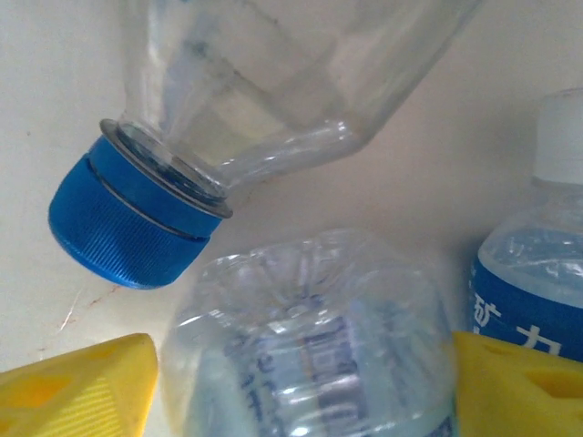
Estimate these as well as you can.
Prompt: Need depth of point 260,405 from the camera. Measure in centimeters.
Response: ~8.3 centimeters.

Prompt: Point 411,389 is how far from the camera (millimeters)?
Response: ~81 millimeters.

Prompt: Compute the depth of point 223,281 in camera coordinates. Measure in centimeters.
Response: ~10.9 centimeters.

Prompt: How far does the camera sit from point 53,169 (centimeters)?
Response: ~9.6 centimeters.

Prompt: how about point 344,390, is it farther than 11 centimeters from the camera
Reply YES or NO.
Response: NO.

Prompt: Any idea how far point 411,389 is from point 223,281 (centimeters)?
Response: ~5.9 centimeters.

